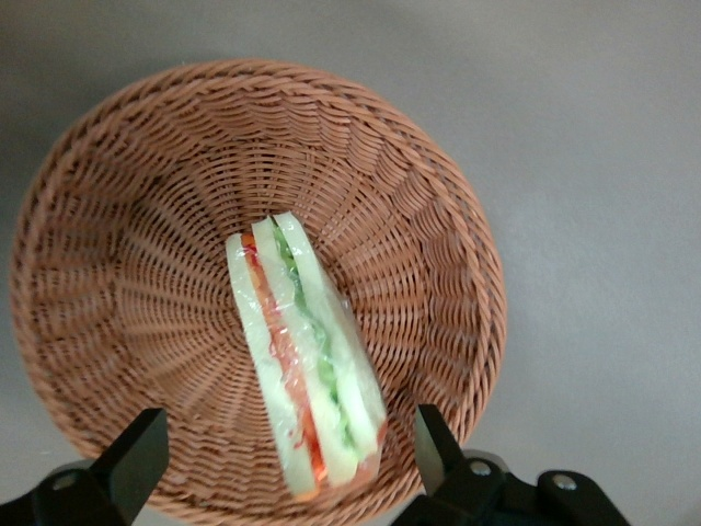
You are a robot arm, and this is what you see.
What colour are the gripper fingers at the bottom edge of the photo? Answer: The gripper fingers are black.
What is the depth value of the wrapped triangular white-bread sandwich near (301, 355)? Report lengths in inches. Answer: 8.2 inches
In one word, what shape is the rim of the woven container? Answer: Round
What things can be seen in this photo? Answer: A wicker basket, a wrapped sandwich, a plain grey surface and two gripper fingers are in view.
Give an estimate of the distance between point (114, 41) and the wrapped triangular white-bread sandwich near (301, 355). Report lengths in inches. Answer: 9.3 inches
